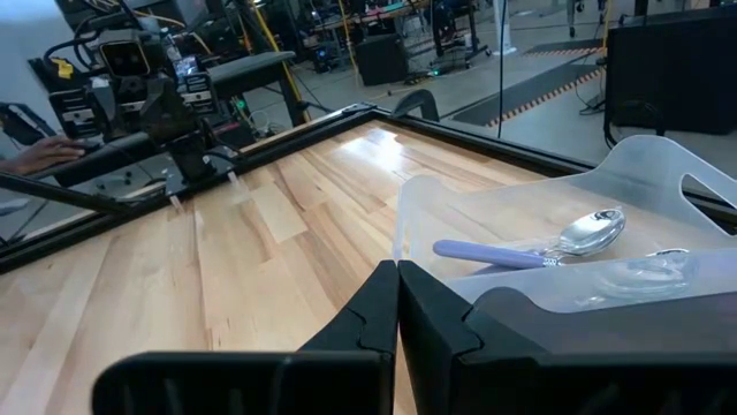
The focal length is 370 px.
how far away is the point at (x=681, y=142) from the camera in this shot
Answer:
73.1 in
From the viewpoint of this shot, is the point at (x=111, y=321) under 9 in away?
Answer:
no
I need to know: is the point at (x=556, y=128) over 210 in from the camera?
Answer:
no
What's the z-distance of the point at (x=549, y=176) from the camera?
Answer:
16.4 in
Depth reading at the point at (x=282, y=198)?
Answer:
22.3 in
